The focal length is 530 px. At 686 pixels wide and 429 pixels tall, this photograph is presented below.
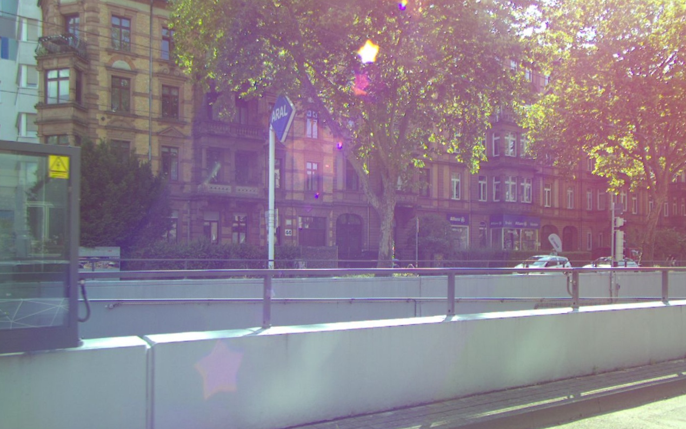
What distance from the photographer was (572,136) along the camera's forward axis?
3537 centimetres

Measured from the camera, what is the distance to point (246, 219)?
111 feet

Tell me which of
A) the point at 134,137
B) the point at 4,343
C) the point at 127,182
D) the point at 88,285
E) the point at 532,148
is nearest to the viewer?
the point at 4,343

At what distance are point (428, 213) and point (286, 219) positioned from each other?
10013mm

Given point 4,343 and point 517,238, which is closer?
point 4,343

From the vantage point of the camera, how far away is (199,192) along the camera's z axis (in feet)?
101

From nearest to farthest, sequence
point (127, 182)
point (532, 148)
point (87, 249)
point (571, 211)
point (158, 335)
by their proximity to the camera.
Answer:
point (158, 335) < point (87, 249) < point (127, 182) < point (532, 148) < point (571, 211)

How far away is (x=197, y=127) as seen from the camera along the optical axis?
31180 mm

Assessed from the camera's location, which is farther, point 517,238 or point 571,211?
point 571,211

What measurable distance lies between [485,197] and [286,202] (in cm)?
1956

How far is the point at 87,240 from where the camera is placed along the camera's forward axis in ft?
74.2

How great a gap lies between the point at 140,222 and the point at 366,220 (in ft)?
61.9

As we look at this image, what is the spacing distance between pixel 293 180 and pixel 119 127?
38.9 ft

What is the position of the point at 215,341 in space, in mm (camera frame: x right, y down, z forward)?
(-2901, 2752, 11738)

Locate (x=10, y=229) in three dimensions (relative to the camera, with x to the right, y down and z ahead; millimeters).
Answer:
(-1938, 79, 2935)

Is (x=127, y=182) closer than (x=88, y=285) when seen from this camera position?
No

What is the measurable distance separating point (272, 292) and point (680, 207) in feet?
227

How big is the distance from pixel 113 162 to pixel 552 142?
31.1 m

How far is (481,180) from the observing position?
47.9m

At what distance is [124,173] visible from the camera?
79.3 ft

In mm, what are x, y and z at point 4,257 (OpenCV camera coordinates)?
(-1942, 231, 2878)

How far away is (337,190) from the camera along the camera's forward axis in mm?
38624

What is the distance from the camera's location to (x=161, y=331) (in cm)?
1116
